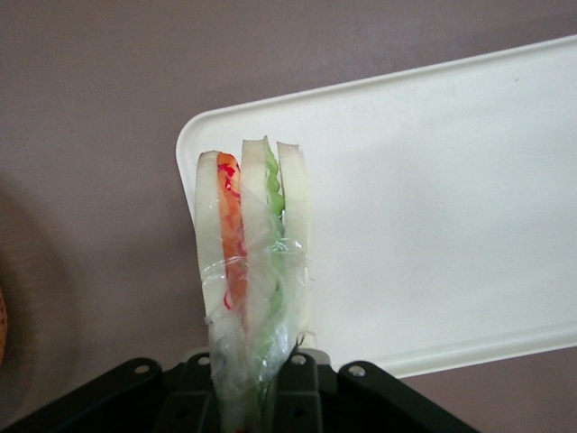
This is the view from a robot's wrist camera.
Q1. I need the actual distance from the sandwich at [253, 261] to the spot at [444, 305], not the on-screen one. [m] Round it.
A1. That's roughly 0.25 m.

Q2. Compute the depth of the spot at [444, 305] in camera coordinates. [m] Round it.
A2. 0.32 m or so.

Q3. What's the distance to the sandwich at [253, 261] from the camera position, in m? Round it.
A3. Depth: 0.13 m.

Q4. What is the distance between the spot at [325, 250] and the spot at [94, 375], measured point to point, in m? Round it.
A4. ~0.25 m

